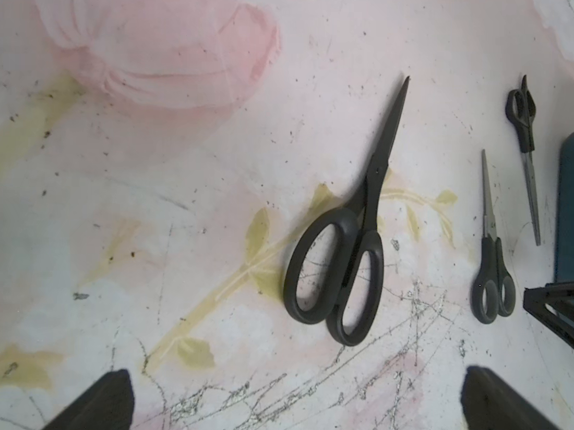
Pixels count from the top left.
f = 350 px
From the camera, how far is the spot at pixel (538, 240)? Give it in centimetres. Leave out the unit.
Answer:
36.0
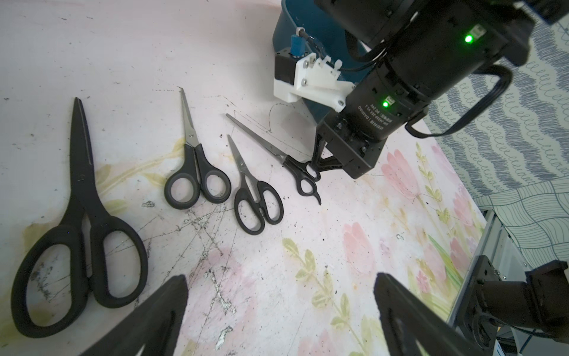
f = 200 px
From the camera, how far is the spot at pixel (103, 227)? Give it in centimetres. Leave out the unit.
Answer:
15.7
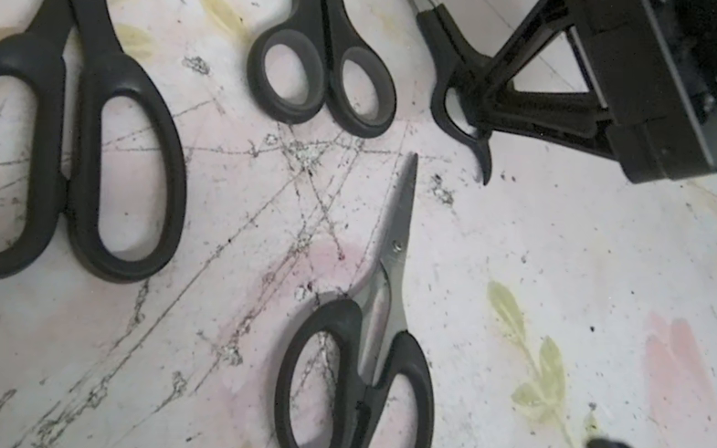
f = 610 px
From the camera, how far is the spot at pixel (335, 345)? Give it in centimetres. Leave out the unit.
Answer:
21.4
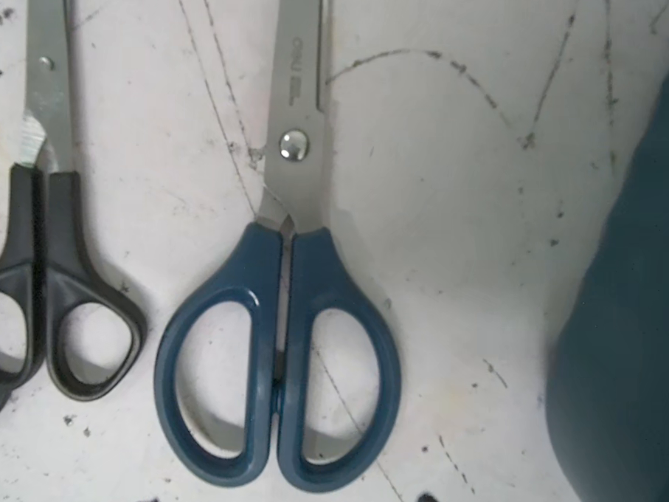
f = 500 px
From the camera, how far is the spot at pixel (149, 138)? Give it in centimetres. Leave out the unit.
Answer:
12.7
